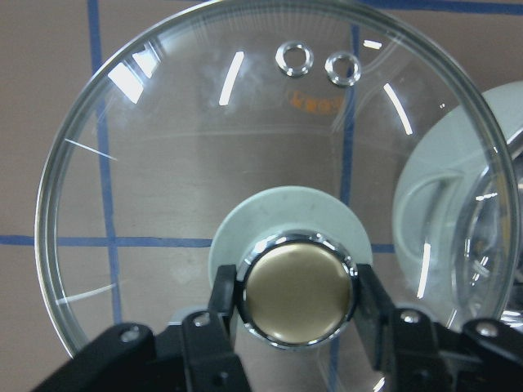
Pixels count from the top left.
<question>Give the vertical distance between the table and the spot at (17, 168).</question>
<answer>about 0 millimetres</answer>
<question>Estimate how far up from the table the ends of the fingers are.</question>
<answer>about 237 millimetres</answer>
